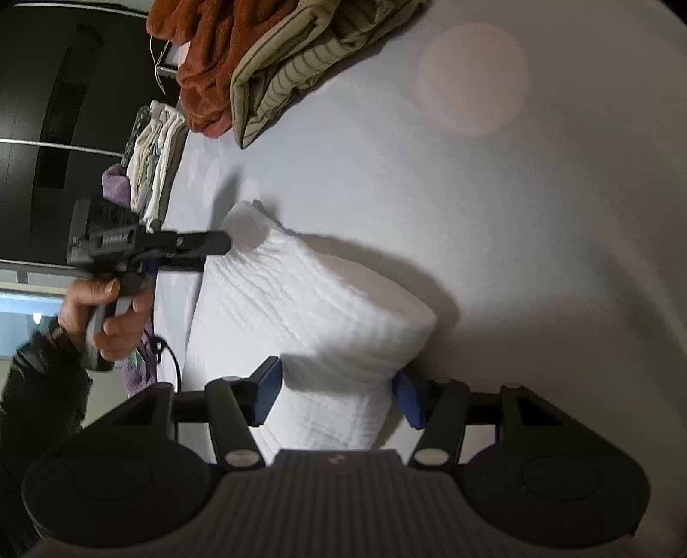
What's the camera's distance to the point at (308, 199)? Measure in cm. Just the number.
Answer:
21.7
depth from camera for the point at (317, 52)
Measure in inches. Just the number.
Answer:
7.3
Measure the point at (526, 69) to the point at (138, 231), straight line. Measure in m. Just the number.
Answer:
0.269
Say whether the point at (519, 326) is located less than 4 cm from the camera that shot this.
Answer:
No.
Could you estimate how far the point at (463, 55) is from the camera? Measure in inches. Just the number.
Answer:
5.0
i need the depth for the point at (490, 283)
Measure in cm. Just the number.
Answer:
11.8
